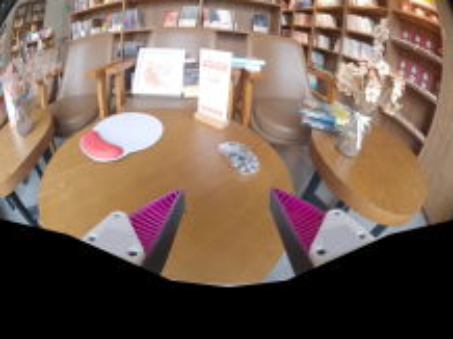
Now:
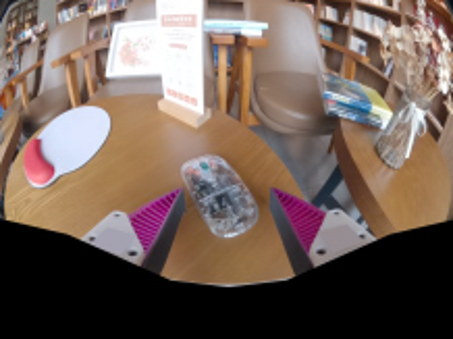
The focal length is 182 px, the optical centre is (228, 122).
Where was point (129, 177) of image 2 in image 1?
[186, 152]
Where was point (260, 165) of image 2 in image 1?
[259, 148]
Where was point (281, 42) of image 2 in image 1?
[275, 73]
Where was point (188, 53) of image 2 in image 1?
[220, 85]
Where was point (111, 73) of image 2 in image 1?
[136, 90]
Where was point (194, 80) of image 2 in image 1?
[222, 101]
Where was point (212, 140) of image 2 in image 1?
[231, 135]
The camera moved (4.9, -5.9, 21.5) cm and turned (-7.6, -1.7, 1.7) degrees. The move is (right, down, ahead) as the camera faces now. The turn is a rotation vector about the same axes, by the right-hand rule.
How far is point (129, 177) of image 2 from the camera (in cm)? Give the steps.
Match in image 1: (186, 152)
Lens distortion: too large to triangulate
Depth ≈ 21.5 cm
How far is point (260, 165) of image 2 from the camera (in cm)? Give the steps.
Match in image 1: (259, 148)
Lens distortion: small
With the camera's turn undone = (259, 148) rotated by (7.6, 1.7, -1.7) degrees = (265, 123)
Disparity in y = 123 - 165 = -42 px
Pixels from centre = 123 - 122 = 1 px
Depth = (focal length × move down - pixels from centre × move ahead) / disparity = (182 × (-5.9) - 1 × 21.5) / (-42) = (-1073.8 - 21.5) / (-42) = -1095.3 / (-42) = 26.1 cm
